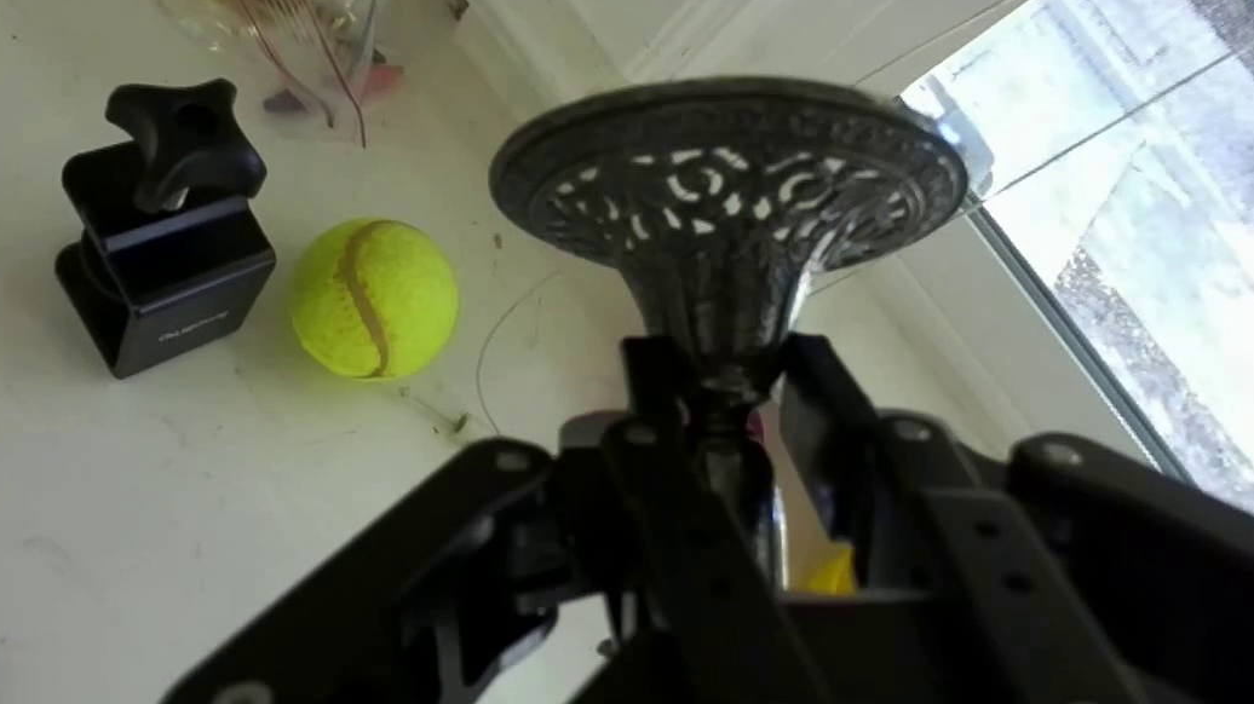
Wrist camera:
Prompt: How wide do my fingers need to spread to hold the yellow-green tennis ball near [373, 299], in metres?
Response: 0.062 metres.

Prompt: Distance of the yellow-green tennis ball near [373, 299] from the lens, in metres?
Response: 0.323 metres.

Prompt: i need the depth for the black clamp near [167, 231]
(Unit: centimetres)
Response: 27.8 centimetres.

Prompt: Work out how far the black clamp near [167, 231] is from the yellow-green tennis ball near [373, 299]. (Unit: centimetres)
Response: 7.4 centimetres.

